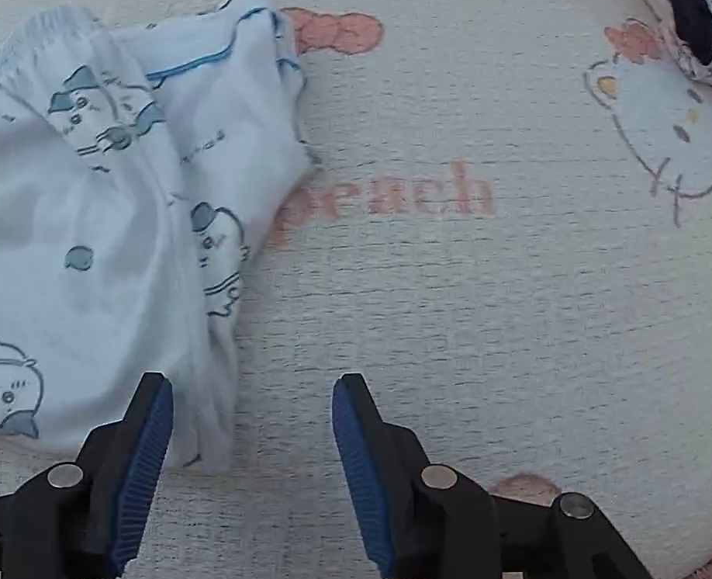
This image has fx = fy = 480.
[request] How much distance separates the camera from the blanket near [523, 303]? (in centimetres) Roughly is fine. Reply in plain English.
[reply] Approximately 17 cm.
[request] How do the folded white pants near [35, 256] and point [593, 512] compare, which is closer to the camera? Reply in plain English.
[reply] Should be point [593, 512].
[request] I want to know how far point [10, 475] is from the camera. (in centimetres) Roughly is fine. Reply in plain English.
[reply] Close to 13 cm.
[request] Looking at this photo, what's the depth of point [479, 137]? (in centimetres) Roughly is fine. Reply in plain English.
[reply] Somewhere near 20 cm.
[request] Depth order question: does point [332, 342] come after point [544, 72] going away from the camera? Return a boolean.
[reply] false
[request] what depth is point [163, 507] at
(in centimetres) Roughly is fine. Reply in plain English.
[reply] About 14 cm from the camera.
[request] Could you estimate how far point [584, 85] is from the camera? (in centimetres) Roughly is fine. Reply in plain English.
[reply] Around 22 cm.
